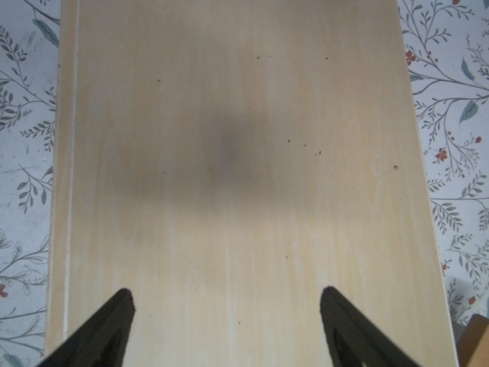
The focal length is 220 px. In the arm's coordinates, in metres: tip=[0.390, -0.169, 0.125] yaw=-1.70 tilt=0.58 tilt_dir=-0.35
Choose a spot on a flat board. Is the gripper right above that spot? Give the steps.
Flat board: pixel (234, 150)
Going straight down, the gripper lands at: (213, 259)
Error right in the picture ≈ 0.016 m
Error up in the picture ≈ 0.076 m
Picture right, in the arm's axes = (cos(yaw), sin(yaw)) = (cos(-1.70), sin(-1.70)) = (-0.129, -0.992)
Picture up, in the arm's axes = (-sin(yaw), cos(yaw)) = (0.992, -0.129)
Move = error right * picture right + error up * picture up = 0.016 * (-0.129, -0.992) + 0.076 * (0.992, -0.129) = (0.073, -0.026) m
New position = tip + move = (0.390, -0.169) + (0.073, -0.026) = (0.463, -0.195) m
Length of the move = sqrt(0.073^2 + (-0.026)^2) = 0.077 m
Lined up (within 0.02 m)? 0.077 >= 0.02, so no
